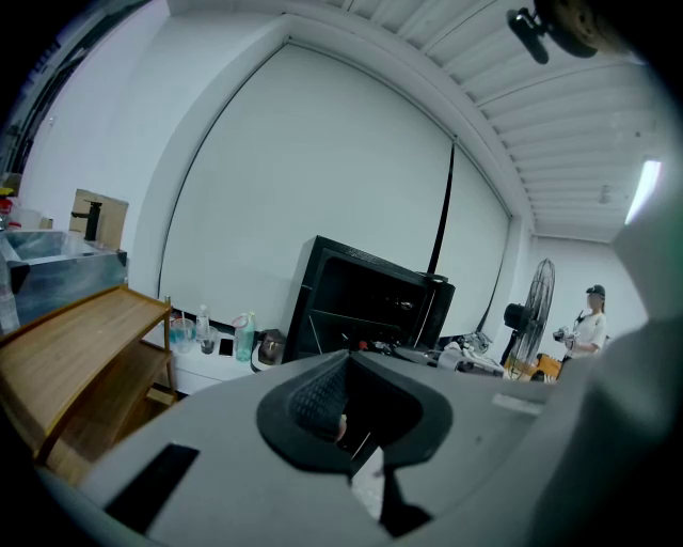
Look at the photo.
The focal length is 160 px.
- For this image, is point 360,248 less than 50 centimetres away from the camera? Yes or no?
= No
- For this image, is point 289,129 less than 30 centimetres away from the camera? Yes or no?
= No
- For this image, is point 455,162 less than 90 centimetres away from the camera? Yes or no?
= No
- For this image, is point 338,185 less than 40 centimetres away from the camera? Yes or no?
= No
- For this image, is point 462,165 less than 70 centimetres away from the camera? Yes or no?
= No
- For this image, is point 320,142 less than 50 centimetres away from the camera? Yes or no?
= No
